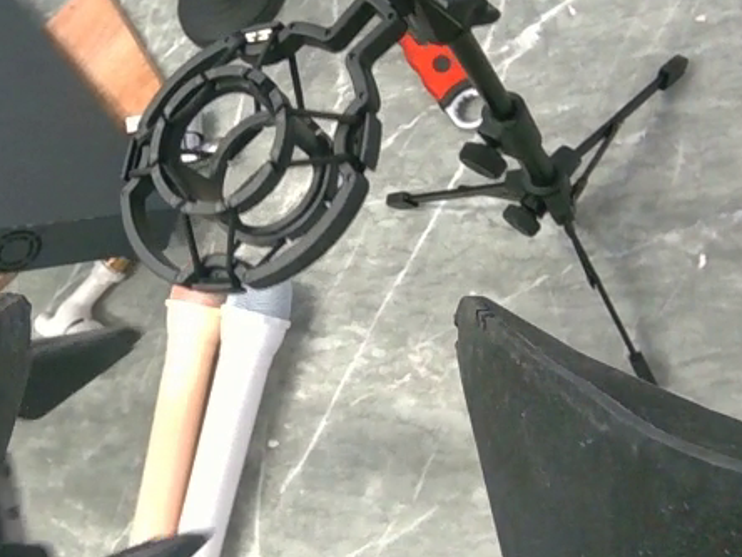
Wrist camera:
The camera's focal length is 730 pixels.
Along the tool axis, the microphone seen at [256, 310] sits beyond the tool tip by 0.186m.
The shock-mount tripod seen at [438, 2] lies ahead of the gripper tips, along the gripper axis, by 0.111m.
Relative to the gripper, the shock-mount tripod seen at [438, 2] is on the right.
